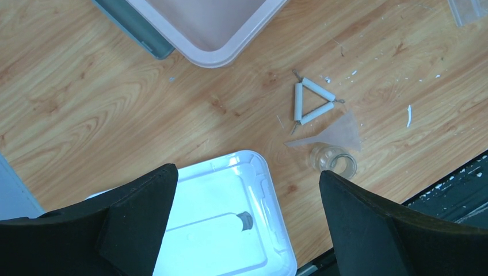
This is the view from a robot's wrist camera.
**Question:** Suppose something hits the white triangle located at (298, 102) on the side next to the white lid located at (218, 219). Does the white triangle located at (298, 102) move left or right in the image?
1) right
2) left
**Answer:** 1

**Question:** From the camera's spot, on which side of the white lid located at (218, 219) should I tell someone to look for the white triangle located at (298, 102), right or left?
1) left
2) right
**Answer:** 2

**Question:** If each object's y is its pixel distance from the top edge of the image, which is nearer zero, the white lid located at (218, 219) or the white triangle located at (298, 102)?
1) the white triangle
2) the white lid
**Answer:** 1

